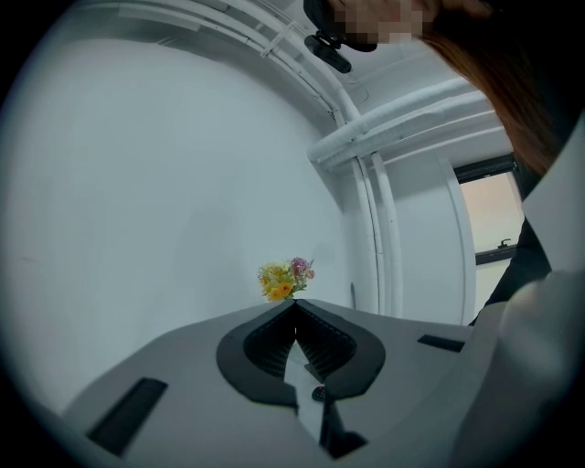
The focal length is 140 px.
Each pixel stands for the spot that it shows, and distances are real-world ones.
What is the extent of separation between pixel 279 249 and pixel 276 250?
0.023 metres

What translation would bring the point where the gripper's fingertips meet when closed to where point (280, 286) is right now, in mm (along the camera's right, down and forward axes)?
(-46, 106, 285)

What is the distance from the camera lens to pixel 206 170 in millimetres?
538

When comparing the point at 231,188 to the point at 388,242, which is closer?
the point at 231,188

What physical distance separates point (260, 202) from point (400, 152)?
139.0 centimetres

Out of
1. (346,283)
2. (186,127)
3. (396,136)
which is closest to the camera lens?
(186,127)

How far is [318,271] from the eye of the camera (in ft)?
3.189

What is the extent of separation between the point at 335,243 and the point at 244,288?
86.4cm

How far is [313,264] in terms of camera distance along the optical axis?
942 millimetres

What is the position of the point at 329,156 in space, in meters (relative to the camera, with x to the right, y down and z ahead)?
(0.343, -0.724, 1.175)

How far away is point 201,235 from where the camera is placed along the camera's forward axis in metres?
0.500

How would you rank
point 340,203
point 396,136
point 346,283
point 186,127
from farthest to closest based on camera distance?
1. point 340,203
2. point 346,283
3. point 396,136
4. point 186,127

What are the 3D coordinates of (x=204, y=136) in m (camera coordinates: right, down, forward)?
(-0.443, -0.485, 0.533)

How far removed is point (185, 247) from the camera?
0.448 meters

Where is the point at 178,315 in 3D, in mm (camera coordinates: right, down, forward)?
(-426, 308, 379)

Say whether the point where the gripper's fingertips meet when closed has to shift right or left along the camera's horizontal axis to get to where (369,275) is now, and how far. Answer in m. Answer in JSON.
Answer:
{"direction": "right", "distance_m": 0.589}

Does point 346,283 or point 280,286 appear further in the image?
point 346,283

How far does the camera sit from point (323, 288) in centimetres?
98.7

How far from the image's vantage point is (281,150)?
90.9 cm

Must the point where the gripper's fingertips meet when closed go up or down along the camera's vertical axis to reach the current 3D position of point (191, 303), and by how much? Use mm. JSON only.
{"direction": "down", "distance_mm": 217}

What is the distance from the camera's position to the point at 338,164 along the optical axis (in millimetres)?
1217

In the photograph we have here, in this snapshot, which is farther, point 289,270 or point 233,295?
point 233,295

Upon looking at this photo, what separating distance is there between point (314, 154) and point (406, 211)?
0.937 meters

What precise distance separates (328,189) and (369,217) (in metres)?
0.478

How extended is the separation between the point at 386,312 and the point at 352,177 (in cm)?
132.8

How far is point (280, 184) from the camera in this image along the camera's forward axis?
0.847 meters

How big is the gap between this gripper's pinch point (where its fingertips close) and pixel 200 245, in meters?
0.537
